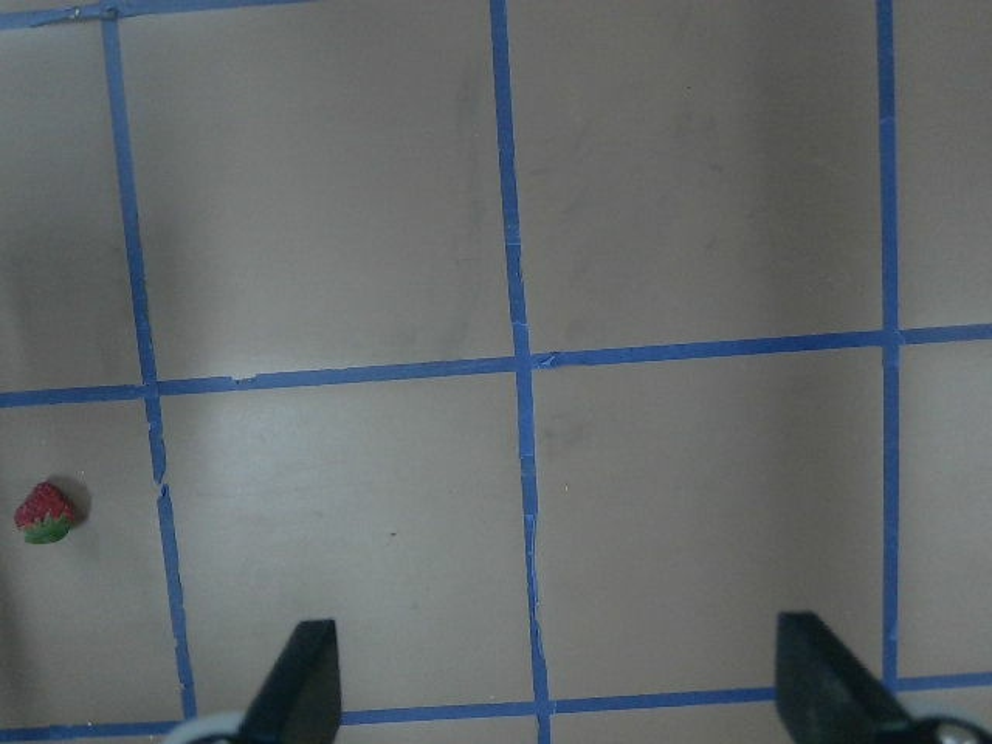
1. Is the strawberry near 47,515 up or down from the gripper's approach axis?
down
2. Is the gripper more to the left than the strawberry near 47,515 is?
no
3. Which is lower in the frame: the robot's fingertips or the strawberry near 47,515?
the robot's fingertips
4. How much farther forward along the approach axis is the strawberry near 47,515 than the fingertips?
~0.286m
